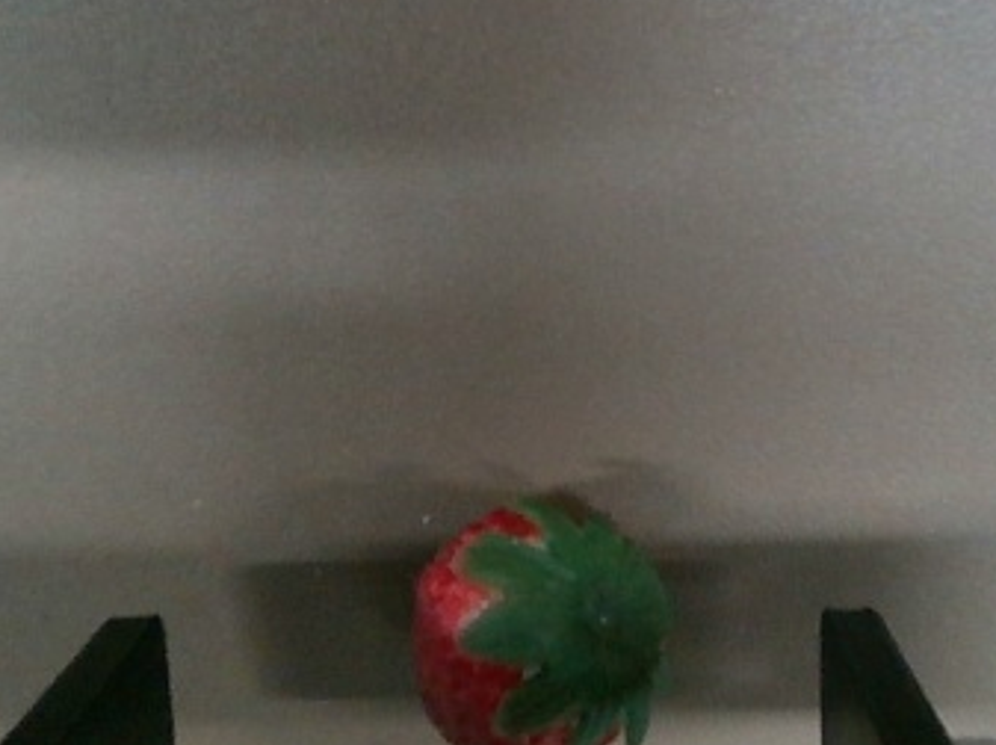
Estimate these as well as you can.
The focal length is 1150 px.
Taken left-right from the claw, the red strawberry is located 7 mm right.
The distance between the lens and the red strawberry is 139 mm.
